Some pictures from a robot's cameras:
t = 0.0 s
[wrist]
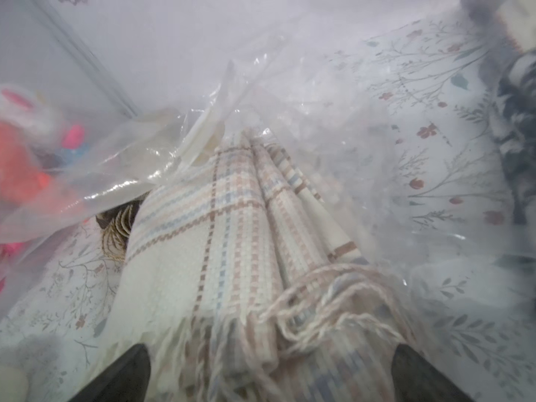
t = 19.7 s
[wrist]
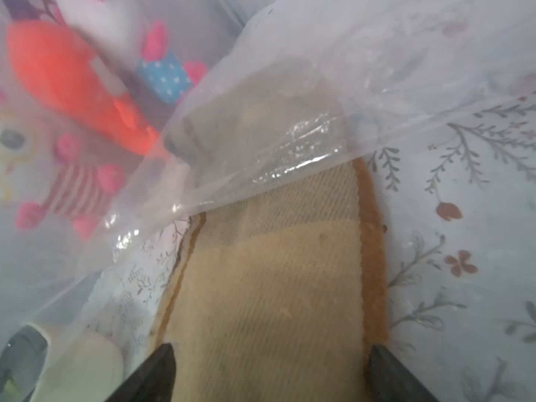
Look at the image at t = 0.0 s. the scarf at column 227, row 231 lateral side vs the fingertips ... left
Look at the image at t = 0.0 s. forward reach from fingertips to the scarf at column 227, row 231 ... 9.1 centimetres
